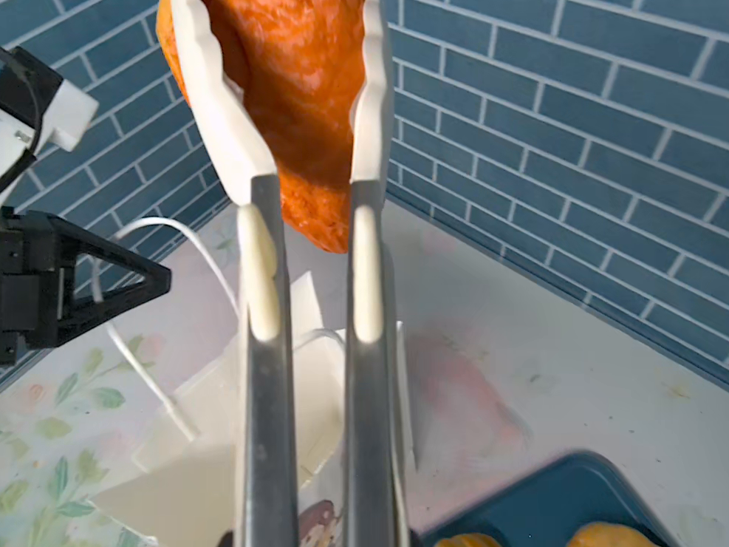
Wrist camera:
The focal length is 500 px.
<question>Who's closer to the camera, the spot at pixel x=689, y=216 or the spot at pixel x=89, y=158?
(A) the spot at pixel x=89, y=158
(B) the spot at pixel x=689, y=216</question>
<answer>(B) the spot at pixel x=689, y=216</answer>
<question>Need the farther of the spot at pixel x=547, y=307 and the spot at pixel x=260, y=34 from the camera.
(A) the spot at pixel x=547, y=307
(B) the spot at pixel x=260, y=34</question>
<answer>(A) the spot at pixel x=547, y=307</answer>
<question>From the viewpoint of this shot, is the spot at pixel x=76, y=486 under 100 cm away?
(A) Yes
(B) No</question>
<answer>(A) Yes</answer>
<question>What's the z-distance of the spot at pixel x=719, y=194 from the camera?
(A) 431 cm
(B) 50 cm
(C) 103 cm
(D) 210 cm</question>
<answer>(B) 50 cm</answer>
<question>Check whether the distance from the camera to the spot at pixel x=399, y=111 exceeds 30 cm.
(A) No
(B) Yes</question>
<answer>(B) Yes</answer>
